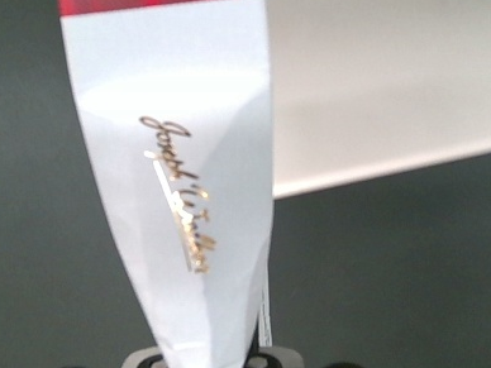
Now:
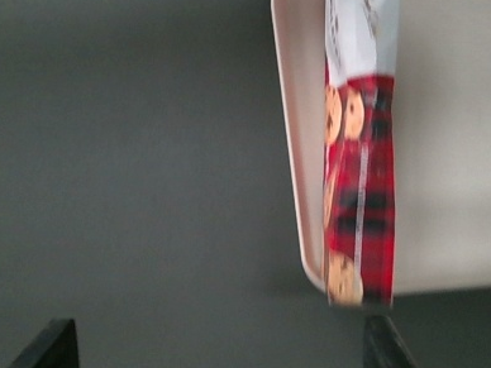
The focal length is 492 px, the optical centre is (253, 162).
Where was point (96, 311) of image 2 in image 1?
out of view
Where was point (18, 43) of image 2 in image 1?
out of view
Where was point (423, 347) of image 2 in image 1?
hidden
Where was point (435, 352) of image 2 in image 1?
hidden
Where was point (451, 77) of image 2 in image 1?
hidden
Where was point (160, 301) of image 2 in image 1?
out of view
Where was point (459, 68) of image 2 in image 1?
out of view
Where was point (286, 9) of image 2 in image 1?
out of view
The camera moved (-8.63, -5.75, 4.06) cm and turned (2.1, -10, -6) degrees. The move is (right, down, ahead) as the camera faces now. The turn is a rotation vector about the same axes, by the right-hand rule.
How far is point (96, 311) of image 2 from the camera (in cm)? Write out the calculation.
Match in image 1: out of view, so can't triangulate
Depth ≈ 42.4 cm
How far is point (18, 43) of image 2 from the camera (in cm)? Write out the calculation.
Match in image 1: out of view, so can't triangulate
Depth ≈ 43.1 cm
